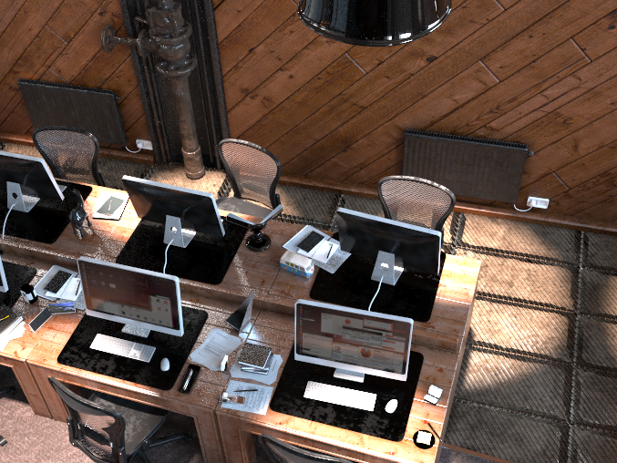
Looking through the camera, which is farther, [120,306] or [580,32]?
[580,32]

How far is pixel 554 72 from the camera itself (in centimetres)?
617

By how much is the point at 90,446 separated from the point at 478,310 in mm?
3161

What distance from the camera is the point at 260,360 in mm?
5144

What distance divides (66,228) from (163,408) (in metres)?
1.83

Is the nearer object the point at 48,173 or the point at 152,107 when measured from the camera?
the point at 48,173

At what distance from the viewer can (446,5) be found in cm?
237

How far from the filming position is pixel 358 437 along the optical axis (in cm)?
483

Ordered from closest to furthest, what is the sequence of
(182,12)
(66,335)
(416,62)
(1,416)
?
(66,335) → (1,416) → (416,62) → (182,12)

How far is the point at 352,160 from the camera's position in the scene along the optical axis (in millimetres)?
7286

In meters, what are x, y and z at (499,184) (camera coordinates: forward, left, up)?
(6.92, -1.61, 0.39)

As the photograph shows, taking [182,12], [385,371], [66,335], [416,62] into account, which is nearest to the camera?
[385,371]

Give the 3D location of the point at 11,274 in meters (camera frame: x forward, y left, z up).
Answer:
(5.88, 2.20, -0.32)

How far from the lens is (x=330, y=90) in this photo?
22.4ft

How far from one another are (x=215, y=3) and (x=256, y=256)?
2.13 m

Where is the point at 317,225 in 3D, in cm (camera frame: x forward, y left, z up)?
(723, -8, 5)

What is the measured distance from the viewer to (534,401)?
585 cm

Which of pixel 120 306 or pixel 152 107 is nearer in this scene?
pixel 120 306

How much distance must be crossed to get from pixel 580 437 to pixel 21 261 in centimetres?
422

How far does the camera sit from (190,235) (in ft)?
20.0

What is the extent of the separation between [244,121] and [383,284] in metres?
2.38

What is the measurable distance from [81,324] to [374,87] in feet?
9.91

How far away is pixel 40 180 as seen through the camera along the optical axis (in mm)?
6130
